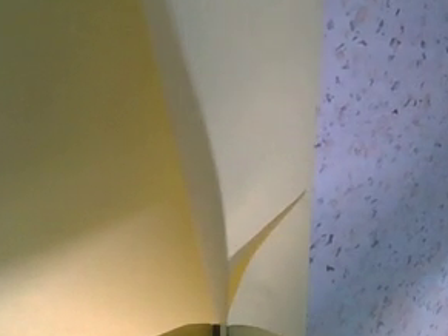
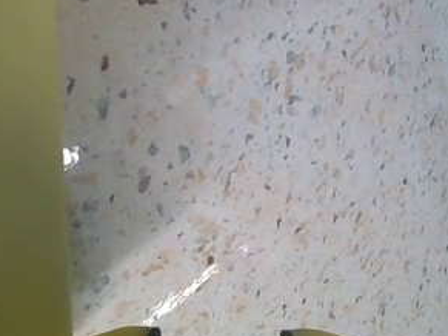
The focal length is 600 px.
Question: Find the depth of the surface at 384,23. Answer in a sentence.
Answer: Along the camera's viewing axis, the surface at 384,23 is 149 millimetres out.

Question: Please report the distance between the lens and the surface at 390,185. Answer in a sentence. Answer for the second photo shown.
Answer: Seen from the camera, the surface at 390,185 lies at a depth of 176 millimetres.

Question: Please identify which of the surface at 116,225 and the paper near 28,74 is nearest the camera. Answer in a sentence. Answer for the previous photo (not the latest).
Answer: Out of the surface at 116,225 and the paper near 28,74, closest to the camera is the paper near 28,74.

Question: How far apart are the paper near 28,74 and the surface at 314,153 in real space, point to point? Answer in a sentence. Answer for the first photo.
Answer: A straight line from the paper near 28,74 to the surface at 314,153 would be 80 millimetres long.

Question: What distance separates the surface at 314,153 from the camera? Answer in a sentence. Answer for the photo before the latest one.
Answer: Measured from the camera, the surface at 314,153 is 152 millimetres away.

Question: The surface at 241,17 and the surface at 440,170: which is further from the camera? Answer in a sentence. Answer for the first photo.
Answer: Comparing how far the surface at 241,17 and the surface at 440,170 are from the camera, the farther is the surface at 440,170.

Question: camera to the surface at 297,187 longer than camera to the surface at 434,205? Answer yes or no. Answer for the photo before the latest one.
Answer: No

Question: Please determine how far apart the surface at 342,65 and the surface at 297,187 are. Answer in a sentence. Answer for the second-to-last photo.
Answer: The direct distance between the surface at 342,65 and the surface at 297,187 works out to 32 millimetres.

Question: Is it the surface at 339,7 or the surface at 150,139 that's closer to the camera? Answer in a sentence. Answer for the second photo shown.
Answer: Comparing the surface at 339,7 and the surface at 150,139, the smaller distance from the camera belongs to the surface at 150,139.

